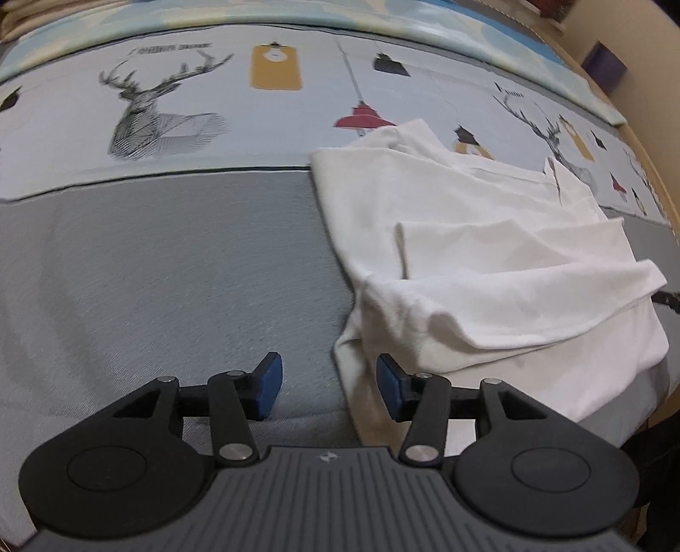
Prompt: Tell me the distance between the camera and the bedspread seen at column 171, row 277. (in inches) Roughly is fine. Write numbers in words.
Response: eight inches

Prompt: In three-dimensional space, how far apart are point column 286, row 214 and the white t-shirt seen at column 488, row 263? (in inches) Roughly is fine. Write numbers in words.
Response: seven inches

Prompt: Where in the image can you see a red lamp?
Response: column 363, row 115

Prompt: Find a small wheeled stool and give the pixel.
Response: not found

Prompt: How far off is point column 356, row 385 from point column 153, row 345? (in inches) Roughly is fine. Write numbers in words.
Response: six inches

